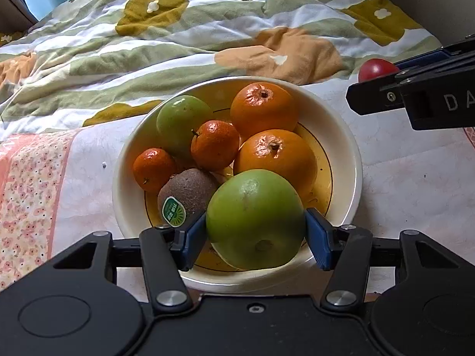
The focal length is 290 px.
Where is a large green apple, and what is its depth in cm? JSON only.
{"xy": [255, 224], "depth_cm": 12.2}
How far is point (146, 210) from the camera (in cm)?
22.6
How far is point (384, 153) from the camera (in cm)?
25.7
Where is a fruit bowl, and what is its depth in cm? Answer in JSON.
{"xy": [337, 189], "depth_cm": 22.2}
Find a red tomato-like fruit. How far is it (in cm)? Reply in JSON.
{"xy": [375, 68], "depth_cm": 15.1}
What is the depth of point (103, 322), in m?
0.048
